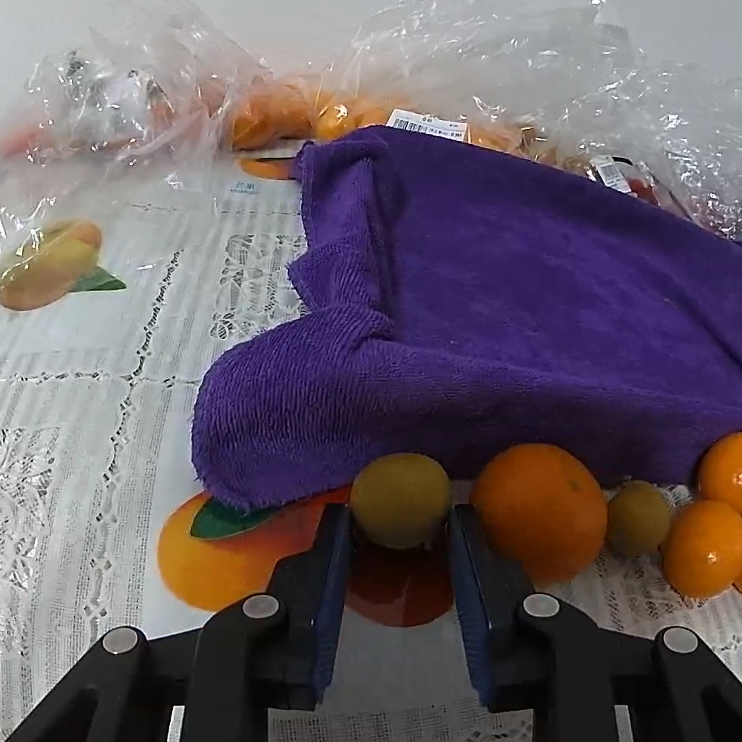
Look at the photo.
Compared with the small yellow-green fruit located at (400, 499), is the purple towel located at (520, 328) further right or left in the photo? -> right
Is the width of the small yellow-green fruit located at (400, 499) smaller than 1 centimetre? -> No.
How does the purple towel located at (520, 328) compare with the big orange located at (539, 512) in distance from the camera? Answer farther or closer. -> farther
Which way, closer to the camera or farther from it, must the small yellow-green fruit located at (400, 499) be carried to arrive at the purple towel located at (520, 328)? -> farther
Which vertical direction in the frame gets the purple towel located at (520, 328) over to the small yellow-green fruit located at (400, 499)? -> down
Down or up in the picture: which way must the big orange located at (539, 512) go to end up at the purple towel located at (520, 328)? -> up
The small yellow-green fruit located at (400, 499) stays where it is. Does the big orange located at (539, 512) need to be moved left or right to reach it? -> left
